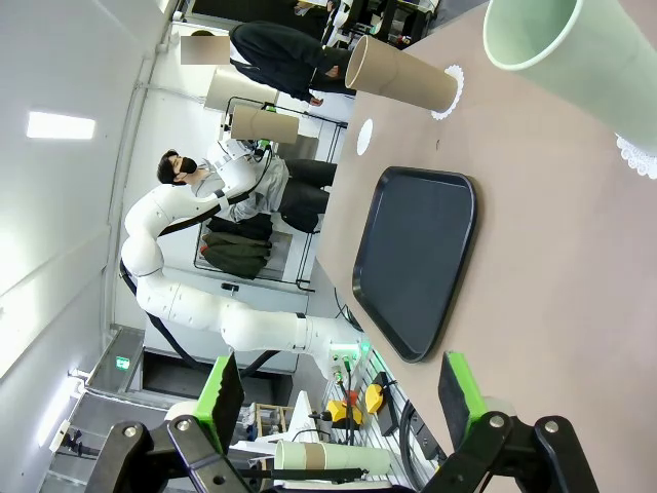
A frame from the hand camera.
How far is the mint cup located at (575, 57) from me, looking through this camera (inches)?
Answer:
5.4
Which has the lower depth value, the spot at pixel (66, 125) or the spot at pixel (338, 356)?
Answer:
spot at pixel (338, 356)
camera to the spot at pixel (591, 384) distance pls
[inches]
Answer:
9.1
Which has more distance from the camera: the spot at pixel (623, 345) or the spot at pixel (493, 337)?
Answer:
spot at pixel (493, 337)
